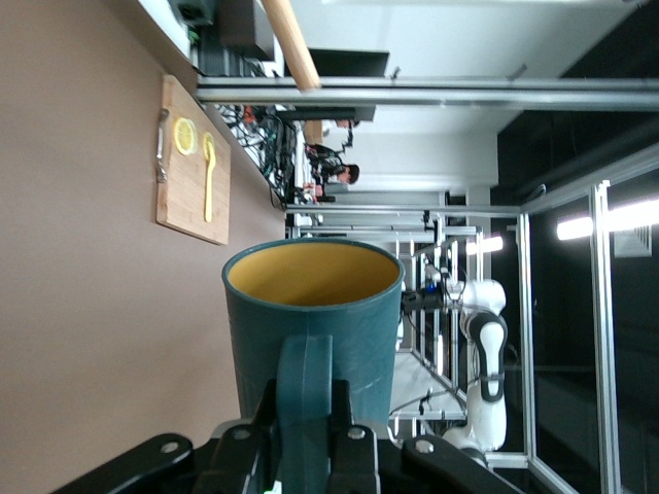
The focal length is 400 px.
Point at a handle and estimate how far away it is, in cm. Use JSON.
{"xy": [306, 396], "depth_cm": 12.1}
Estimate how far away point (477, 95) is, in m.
0.740
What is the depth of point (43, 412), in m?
0.384
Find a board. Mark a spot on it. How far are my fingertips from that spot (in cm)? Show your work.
Where the fingertips would meet: pixel (307, 402), depth ≈ 16.4 cm
Board: pixel (191, 165), depth ≈ 70.9 cm
Ahead = object depth - fingertip depth = 70.9 - 16.4 = 54.5 cm
Right of the fingertips ≈ -24.2 cm
Down from the fingertips ≈ -21.6 cm
Straight-line distance = √(ahead² + right² + down²) = √(54.5² + (-24.2)² + (-21.6)²) = 63.4 cm
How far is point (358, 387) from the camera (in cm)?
14.9
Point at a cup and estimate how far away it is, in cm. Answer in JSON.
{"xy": [312, 310], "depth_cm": 13.8}
